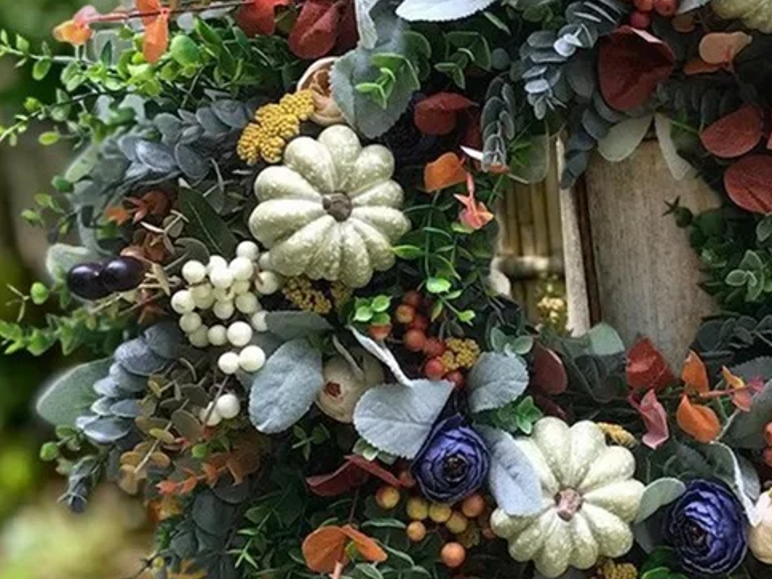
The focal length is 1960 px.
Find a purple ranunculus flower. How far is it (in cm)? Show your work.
Pixel: (707, 528)
Edges: (696, 480), (716, 575)
Apparent size = √((716 - 696)² + (575 - 480)²) = 97 px
Real size ≈ 4.8 cm
Distance = focal length · real size / apparent size = 1960 · 4.8 / 97 = 97.0 cm
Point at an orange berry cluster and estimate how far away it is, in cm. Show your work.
Pixel: (441, 522)
Edges: (376, 499), (486, 536)
Apparent size = √((486 - 376)² + (536 - 499)²) = 116 px
Real size ≈ 5.7 cm
Distance = focal length · real size / apparent size = 1960 · 5.7 / 116 = 96.3 cm
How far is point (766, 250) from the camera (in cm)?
99.8
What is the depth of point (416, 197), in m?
0.98
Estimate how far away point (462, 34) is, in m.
0.96
